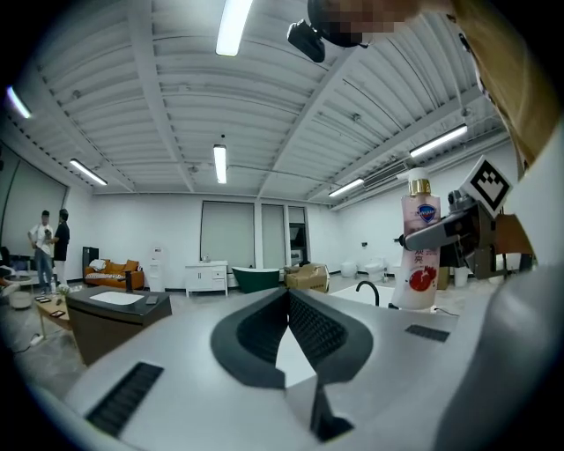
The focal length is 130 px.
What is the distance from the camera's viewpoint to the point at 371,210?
3.757 m

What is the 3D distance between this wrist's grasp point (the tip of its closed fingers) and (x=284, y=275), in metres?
3.705

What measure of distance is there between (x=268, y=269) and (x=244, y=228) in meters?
1.359

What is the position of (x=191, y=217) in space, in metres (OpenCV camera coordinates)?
(-2.570, -0.194, 3.212)

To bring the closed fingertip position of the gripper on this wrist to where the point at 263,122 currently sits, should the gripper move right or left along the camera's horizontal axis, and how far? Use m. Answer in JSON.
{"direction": "left", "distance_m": 0.327}

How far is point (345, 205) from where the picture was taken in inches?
171.21

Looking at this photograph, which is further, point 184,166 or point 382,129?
point 184,166

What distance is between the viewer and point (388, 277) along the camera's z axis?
3092mm

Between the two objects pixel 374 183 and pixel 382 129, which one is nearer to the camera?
pixel 382 129

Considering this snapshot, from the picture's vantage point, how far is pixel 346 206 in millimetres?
4681

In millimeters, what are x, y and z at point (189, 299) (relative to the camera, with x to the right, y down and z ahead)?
(-2096, 1657, 2325)

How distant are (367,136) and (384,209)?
235.5 centimetres

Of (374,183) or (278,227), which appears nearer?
(374,183)

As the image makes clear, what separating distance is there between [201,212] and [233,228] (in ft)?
3.308

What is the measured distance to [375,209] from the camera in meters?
3.612

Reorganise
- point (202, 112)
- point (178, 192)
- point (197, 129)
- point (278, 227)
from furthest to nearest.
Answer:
point (278, 227), point (178, 192), point (197, 129), point (202, 112)

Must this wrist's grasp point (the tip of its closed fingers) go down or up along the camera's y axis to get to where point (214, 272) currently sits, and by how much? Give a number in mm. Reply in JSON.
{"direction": "down", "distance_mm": 1076}

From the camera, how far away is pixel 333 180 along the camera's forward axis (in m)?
3.255

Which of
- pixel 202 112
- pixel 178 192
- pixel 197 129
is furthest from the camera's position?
pixel 178 192

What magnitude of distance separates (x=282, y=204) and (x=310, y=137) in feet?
8.473

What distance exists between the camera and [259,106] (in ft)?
4.455

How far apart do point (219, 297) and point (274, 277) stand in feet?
4.595

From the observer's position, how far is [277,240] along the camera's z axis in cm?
412.3

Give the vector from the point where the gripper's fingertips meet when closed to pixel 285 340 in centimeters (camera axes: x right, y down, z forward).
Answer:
(-0.8, 70.9, 59.2)

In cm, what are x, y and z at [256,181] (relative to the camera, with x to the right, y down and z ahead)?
(-76.6, -112.0, 336.8)

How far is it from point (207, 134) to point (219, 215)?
91.86 inches

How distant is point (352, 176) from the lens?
3207 mm
